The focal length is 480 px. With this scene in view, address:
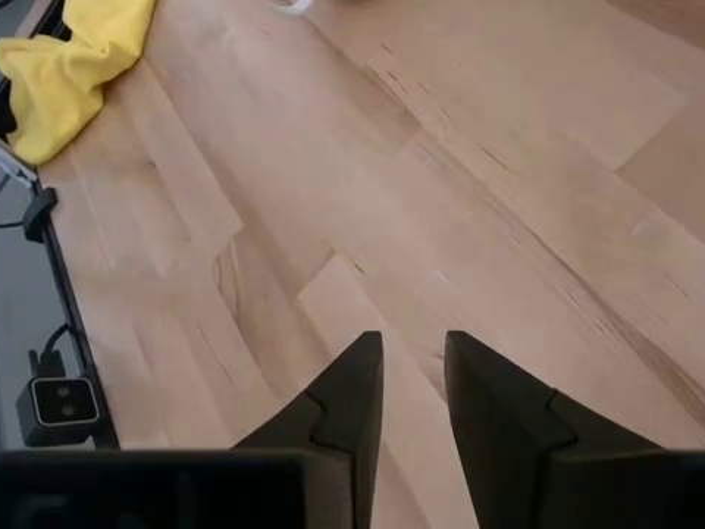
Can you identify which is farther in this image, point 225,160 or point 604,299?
point 225,160

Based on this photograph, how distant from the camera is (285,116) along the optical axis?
1.190ft

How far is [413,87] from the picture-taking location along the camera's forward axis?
302mm

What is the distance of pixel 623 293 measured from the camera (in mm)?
212

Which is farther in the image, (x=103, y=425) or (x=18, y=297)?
(x=18, y=297)

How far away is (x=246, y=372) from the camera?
32.7 centimetres

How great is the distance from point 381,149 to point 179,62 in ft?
0.874

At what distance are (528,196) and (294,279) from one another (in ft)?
0.517

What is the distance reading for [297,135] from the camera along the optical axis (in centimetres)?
35.1

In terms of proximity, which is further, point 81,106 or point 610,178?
point 81,106

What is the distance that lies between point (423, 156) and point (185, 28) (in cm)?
31.7

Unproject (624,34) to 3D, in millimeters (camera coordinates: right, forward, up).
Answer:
(140, 236, 118)

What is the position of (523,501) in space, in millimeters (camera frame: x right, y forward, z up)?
(25, 67, -34)

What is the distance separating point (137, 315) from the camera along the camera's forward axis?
1.343 ft

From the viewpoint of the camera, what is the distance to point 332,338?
294 mm

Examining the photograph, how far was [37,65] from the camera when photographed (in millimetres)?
519

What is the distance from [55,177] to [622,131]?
0.565 meters

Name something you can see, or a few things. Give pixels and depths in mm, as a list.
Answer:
- crumpled yellow cloth (71,66): 487 mm
